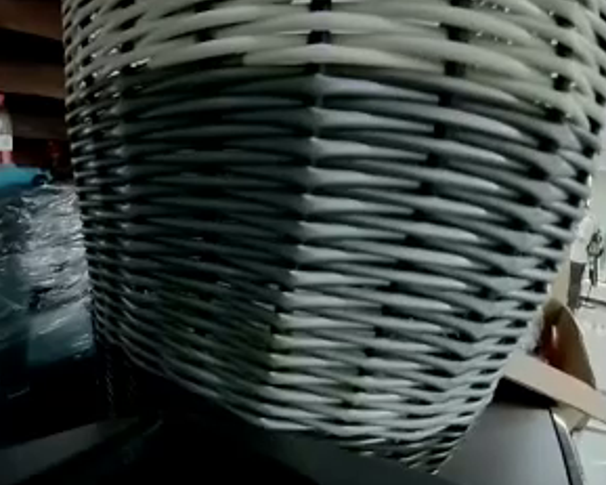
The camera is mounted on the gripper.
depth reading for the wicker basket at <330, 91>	0.093 meters
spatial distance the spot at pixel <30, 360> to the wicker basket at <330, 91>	0.733 meters
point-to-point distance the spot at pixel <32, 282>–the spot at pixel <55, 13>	1.014 meters
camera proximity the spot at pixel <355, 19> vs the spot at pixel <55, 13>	the spot at pixel <355, 19>
